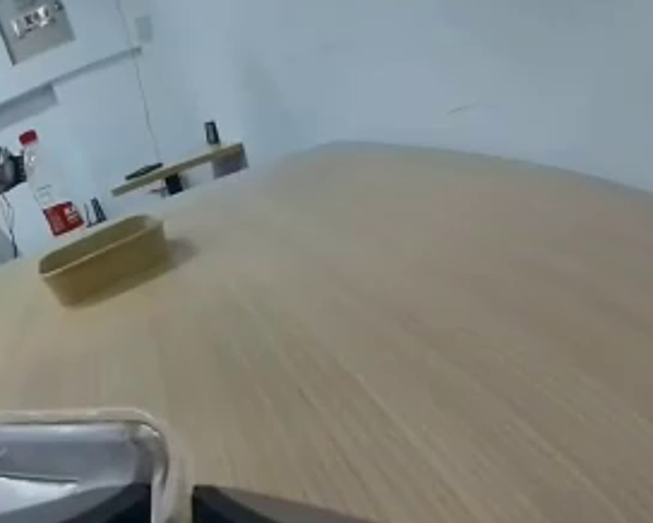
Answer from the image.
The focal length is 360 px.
The spot at pixel (502, 221): less than 30 cm from camera? Return a boolean.
False
Could you estimate how far the spot at pixel (253, 296) is from the camera, in centimeters? Roughly is fine.
31 cm
is the spot at pixel (37, 221) more distant from the lens than the spot at pixel (241, 257)
Return a boolean.
True
Measure the straight-line distance from the spot at pixel (241, 257) to the spot at pixel (37, 221). I need it in centimeters. Roughly is fine.
282 cm
What distance separates the spot at pixel (202, 195) from the camera, in centimeters? Roughly is fine.
71 cm
Tell me the distance from the viewpoint to the spot at pixel (102, 178). I need it in centimeters. Roughly is fine.
242 cm
Estimate the camera's range to the spot at pixel (133, 123). I need it in centimeters. Roughly is fine.
242 cm
